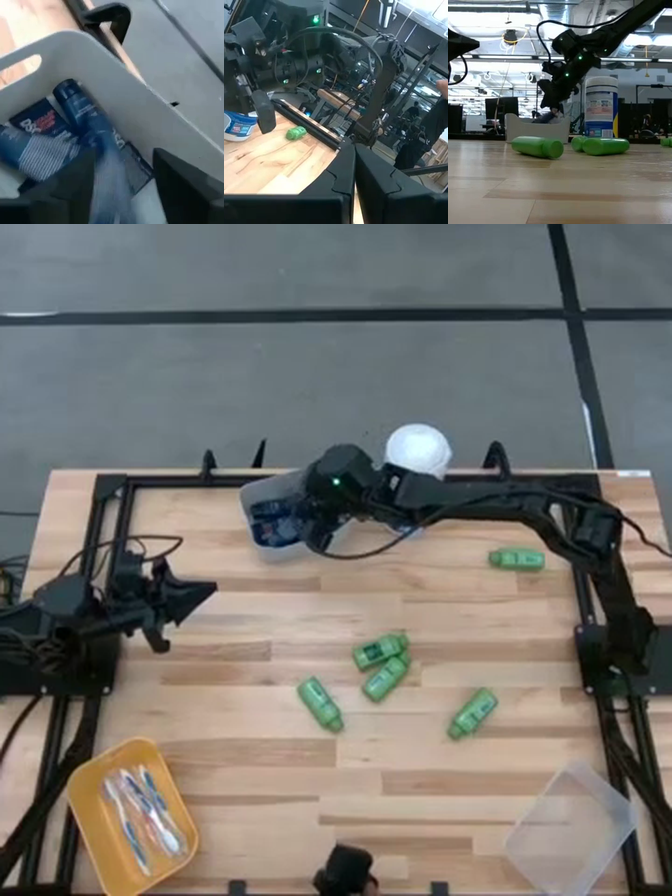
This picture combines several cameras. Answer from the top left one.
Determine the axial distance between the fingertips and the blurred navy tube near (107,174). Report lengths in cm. 5.6 centimetres.
